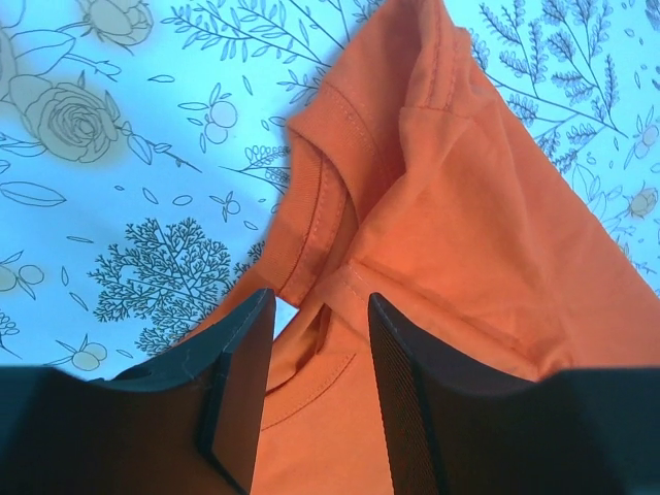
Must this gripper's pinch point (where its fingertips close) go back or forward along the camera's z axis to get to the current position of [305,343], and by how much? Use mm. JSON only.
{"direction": "forward", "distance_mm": 42}

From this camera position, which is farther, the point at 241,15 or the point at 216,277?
the point at 216,277

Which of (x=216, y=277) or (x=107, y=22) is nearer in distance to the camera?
(x=107, y=22)

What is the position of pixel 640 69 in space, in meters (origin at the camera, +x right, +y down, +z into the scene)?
(0.157, -0.089, 0.196)

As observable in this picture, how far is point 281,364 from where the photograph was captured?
0.626ft

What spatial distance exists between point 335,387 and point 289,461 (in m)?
0.054

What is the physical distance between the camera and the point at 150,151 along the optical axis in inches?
5.96

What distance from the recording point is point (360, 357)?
206 millimetres

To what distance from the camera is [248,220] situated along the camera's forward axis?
0.171 meters

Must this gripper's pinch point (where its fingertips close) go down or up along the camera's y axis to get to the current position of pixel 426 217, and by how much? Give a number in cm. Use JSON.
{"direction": "up", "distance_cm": 3.3}

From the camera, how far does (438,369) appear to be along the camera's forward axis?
77 mm

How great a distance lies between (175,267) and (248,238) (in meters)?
0.032

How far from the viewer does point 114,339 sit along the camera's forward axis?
0.174 meters

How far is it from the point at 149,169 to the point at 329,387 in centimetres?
13.4

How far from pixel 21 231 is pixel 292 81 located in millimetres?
117

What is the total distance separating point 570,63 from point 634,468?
0.686 feet

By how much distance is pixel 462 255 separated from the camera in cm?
19.6

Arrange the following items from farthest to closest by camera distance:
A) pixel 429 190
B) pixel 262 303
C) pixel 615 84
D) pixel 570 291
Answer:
1. pixel 570 291
2. pixel 615 84
3. pixel 429 190
4. pixel 262 303

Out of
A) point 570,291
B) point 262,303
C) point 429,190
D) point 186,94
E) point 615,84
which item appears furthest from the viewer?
point 570,291

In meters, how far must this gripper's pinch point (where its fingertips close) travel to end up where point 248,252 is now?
0.044

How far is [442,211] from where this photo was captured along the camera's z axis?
18.1 centimetres

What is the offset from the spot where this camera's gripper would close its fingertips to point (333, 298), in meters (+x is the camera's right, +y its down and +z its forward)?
(0.006, 0.002, 0.020)

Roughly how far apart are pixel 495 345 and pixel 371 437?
8.7 cm

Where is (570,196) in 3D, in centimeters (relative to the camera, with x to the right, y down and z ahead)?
(12.5, -2.7, 20.1)

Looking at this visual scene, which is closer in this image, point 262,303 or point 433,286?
point 262,303

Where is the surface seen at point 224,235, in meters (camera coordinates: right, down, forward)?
(-0.041, -0.007, 0.171)

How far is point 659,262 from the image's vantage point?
9.86 inches
